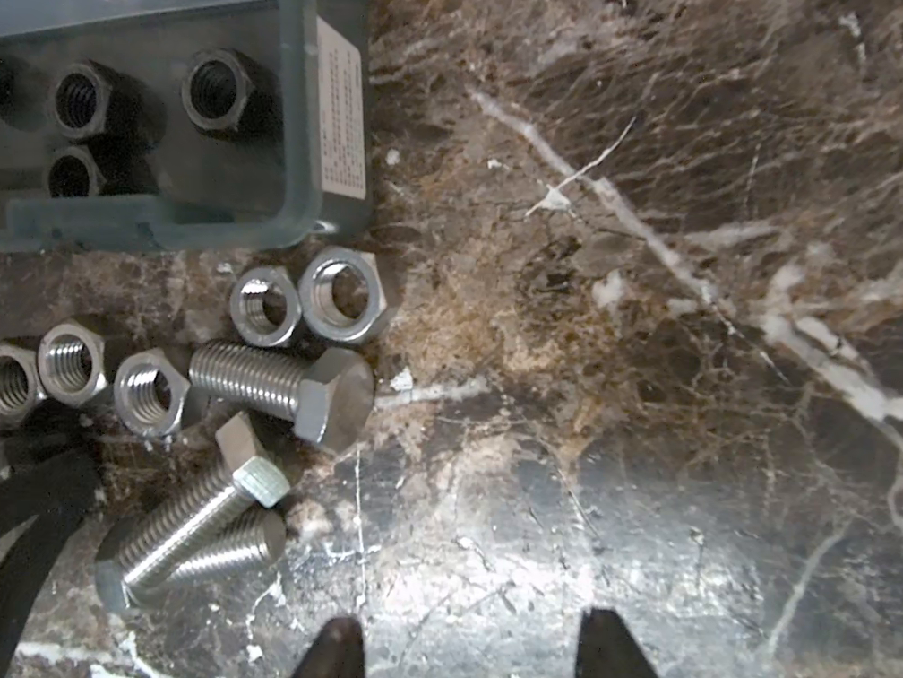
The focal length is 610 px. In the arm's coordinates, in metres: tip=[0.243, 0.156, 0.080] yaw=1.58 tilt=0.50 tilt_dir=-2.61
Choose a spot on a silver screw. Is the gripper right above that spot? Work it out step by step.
Silver screw: pixel (250, 547)
Going straight down, the gripper lands at: (537, 490)
Offset right in the picture ≈ -0.079 m
Offset up in the picture ≈ -0.017 m
Picture right, in the arm's axes = (cos(yaw), sin(yaw)) = (cos(1.58), sin(1.58)) = (-0.009, 1.000)
Picture up, in the arm's axes = (-sin(yaw), cos(yaw)) = (-1.000, -0.009)
Move = offset right × picture right + offset up × picture up = -0.079 × (-0.009, 1.000) + (-0.017) × (-1.000, -0.009) = (0.018, -0.079) m
Goal = tip + move = (0.243, 0.156) + (0.018, -0.079) = (0.261, 0.077) m
Distance to move = √(0.018² + (-0.079)²) = 0.081 m
Lined up (within 0.02 m)? 0.081 ≥ 0.02, so no
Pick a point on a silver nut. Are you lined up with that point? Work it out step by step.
Silver nut: pixel (375, 271)
Going straight down, the gripper lands at: (537, 490)
Offset right in the picture ≈ -0.040 m
Offset up in the picture ≈ 0.055 m
Picture right, in the arm's axes = (cos(yaw), sin(yaw)) = (cos(1.58), sin(1.58)) = (-0.009, 1.000)
Picture up, in the arm's axes = (-sin(yaw), cos(yaw)) = (-1.000, -0.009)
Move = offset right × picture right + offset up × picture up = -0.040 × (-0.009, 1.000) + 0.055 × (-1.000, -0.009) = (-0.055, -0.040) m
Goal = tip + move = (0.243, 0.156) + (-0.055, -0.040) = (0.188, 0.116) m
Distance to move = √((-0.055)² + (-0.040)²) = 0.068 m
Lined up (within 0.02 m)? 0.068 ≥ 0.02, so no
